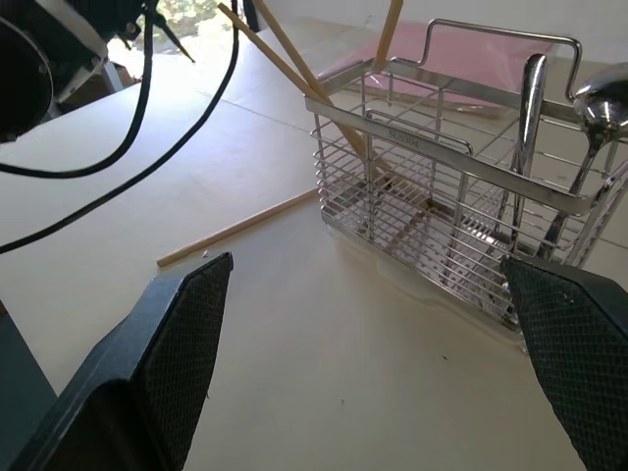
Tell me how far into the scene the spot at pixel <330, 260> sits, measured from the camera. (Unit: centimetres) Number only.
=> 35
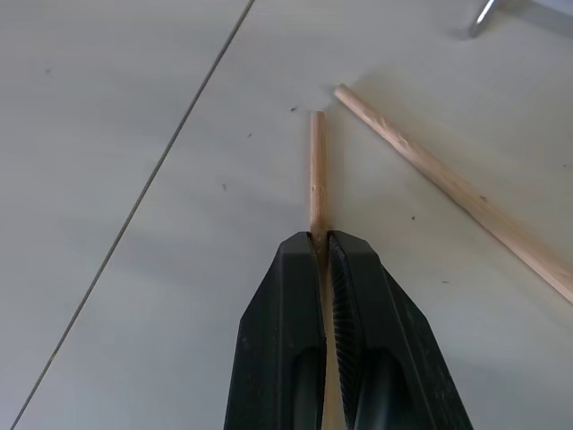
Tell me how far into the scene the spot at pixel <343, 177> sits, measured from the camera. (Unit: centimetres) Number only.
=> 11
